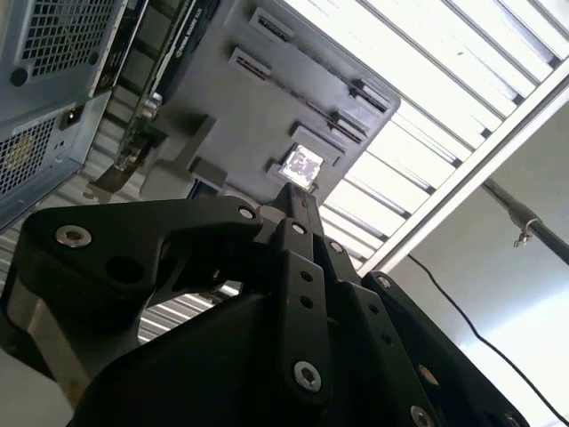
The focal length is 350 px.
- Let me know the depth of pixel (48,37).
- Its depth is about 194 mm.
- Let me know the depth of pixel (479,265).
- Its depth is about 792 mm.
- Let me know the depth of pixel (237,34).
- Its depth is about 307 mm.
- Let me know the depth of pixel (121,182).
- Its depth is about 277 mm.
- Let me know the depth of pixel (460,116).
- Its depth is about 351 mm.
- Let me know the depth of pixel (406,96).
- Its depth is about 341 mm.
